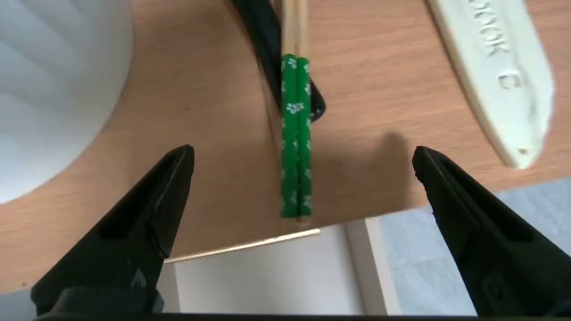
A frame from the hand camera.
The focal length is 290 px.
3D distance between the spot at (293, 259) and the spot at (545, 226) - 35.4 inches
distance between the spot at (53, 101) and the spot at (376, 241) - 15.3 inches
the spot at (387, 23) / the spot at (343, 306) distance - 19.7 inches
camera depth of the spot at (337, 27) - 5.6 inches
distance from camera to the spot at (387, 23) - 5.6 inches
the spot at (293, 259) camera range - 20.9 inches
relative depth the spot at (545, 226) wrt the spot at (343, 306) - 15.8 inches
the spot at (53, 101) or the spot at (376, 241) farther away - the spot at (376, 241)
